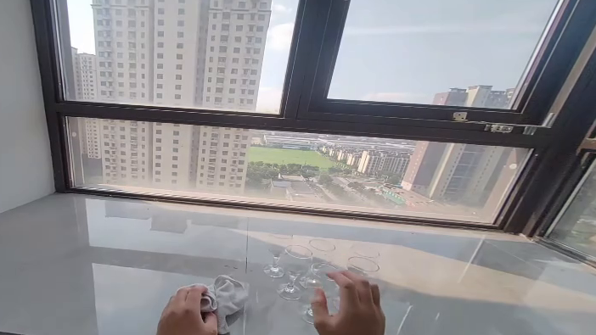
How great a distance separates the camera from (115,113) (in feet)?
3.04

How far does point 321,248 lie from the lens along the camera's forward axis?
22.76 inches

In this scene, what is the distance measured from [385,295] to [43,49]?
1.35 m

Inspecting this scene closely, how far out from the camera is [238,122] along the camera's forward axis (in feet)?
3.46

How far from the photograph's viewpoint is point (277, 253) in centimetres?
60.9

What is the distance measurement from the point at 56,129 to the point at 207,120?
0.58m

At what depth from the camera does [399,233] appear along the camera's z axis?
1.00 metres

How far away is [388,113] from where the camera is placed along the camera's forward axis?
1.15 metres

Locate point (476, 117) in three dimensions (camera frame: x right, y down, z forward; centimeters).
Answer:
(57.5, -22.1, 109.7)

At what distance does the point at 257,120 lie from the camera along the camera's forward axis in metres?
1.03

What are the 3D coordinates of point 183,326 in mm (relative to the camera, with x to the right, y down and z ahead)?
(-165, 315, 352)

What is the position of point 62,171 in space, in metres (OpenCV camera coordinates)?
(-0.942, 0.015, 0.866)

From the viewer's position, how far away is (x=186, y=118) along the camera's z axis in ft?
3.39

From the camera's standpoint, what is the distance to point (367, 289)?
39.4 centimetres
